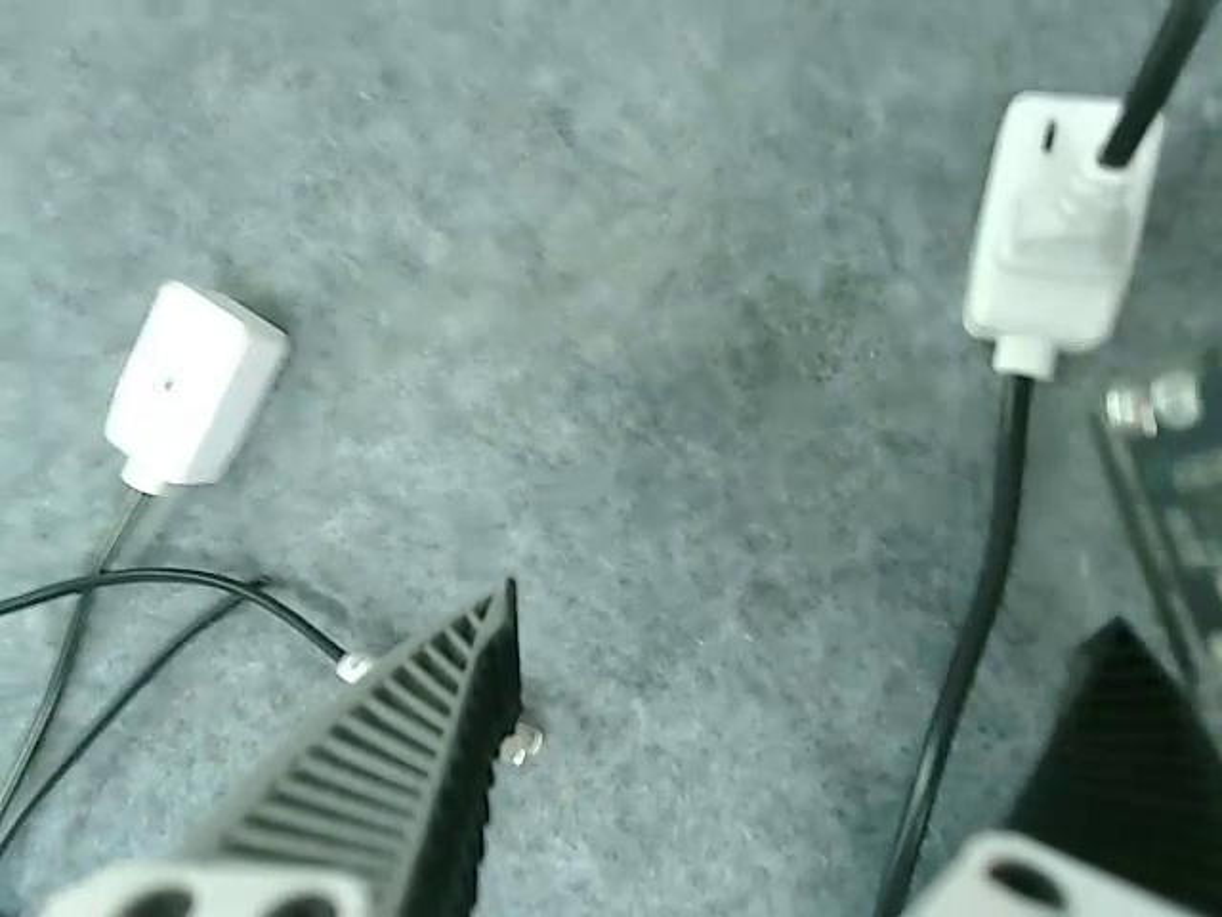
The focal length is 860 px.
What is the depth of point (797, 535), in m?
0.206
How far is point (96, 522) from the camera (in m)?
0.252
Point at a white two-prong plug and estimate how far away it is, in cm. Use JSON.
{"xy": [1062, 218], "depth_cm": 17.9}
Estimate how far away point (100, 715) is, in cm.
24.4
